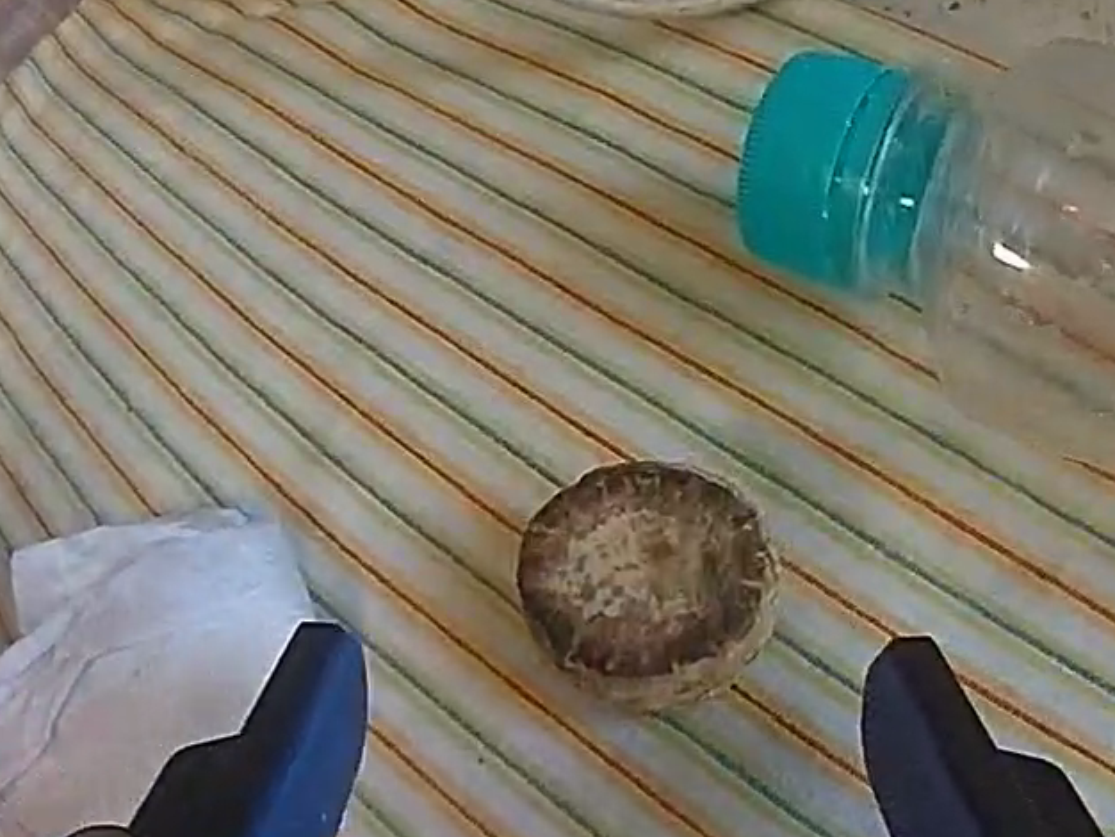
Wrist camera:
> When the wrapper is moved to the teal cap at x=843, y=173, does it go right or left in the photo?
right
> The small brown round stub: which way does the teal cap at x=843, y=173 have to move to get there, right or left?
left
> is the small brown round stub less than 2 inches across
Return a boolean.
true
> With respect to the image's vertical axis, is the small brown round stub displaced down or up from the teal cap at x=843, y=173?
down
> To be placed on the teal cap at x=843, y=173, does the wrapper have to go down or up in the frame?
up
